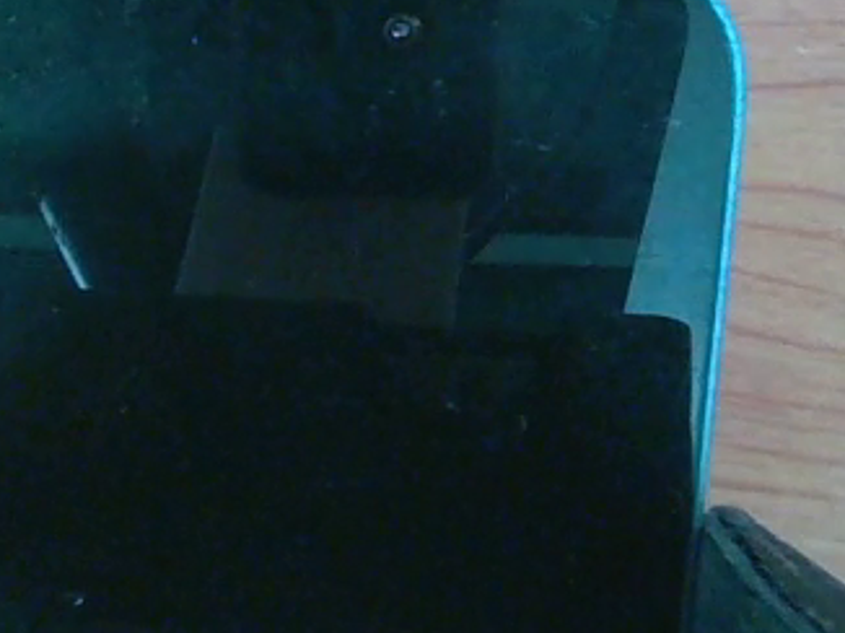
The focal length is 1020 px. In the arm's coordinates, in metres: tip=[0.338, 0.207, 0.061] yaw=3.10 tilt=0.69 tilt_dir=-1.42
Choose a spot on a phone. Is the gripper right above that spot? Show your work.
Phone: at (307, 247)
Spot straight below the gripper: (289, 543)
Error right in the image ≈ 0.005 m
Error up in the image ≈ 0.026 m
Image right, in the arm's axes = (cos(yaw), sin(yaw)) = (cos(3.10), sin(3.10)) = (-0.999, 0.042)
Image up, in the arm's axes = (-sin(yaw), cos(yaw)) = (-0.042, -0.999)
Move = error right × image right + error up × image up = 0.005 × (-0.999, 0.042) + 0.026 × (-0.042, -0.999) = (-0.006, -0.026) m
Target = tip + move = (0.338, 0.207) + (-0.006, -0.026) = (0.332, 0.181) m
Length of the move = √((-0.006)² + (-0.026)²) = 0.027 m
Lined up (within 0.02 m)? 0.027 ≥ 0.02, so no
